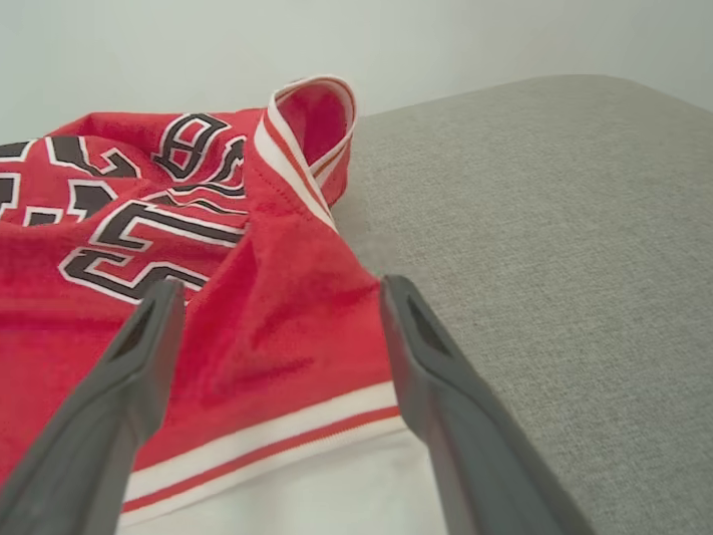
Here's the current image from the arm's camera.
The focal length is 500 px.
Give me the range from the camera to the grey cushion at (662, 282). around 229 mm
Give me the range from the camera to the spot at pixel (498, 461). around 70 mm
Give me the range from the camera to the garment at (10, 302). around 202 mm
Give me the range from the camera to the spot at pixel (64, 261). around 212 mm
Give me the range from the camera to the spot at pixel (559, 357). around 201 mm
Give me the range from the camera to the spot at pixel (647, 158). around 319 mm
